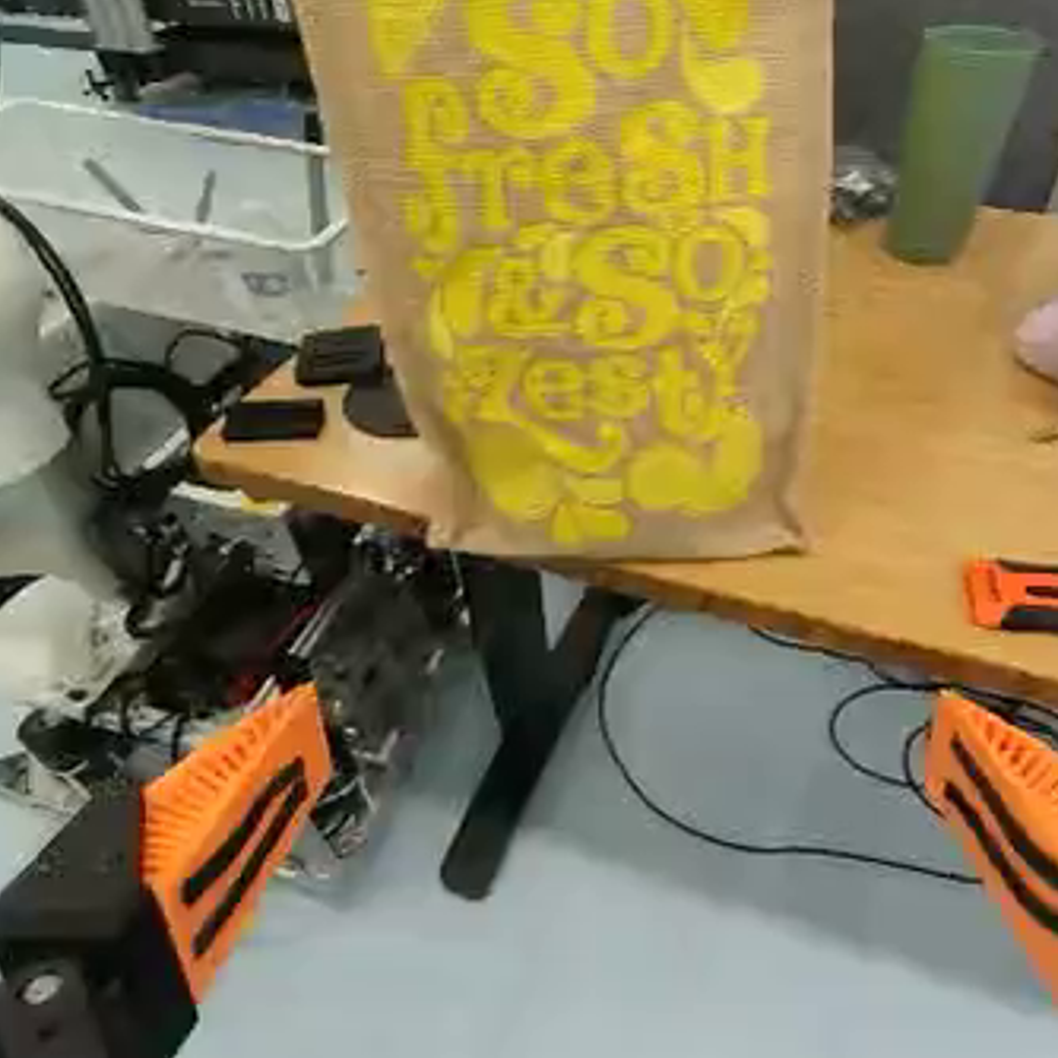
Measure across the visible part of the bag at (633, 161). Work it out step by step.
Physical span ~ 21.2 cm
Opposite edges: (340, 161), (831, 161)
Span in pixels = 831 - 340 = 491 px
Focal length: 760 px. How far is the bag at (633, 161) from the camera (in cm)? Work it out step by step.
Distance = focal length * physical span / span in pixels = 760 * 21.2 / 491 = 32.8 cm
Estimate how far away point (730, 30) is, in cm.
29.4
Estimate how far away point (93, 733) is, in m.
0.97
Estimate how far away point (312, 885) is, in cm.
100.7
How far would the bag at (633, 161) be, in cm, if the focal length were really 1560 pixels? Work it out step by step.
Distance = focal length * physical span / span in pixels = 1560 * 21.2 / 491 = 67.4 cm
